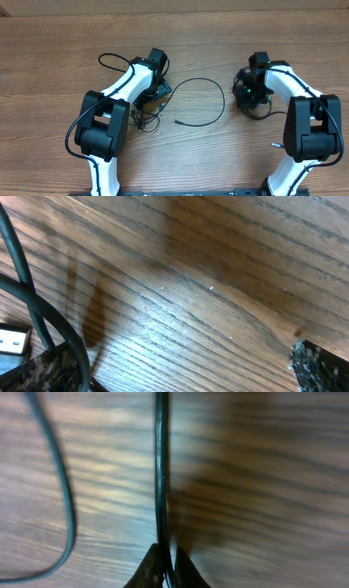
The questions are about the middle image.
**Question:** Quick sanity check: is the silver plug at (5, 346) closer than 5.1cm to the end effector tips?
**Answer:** no

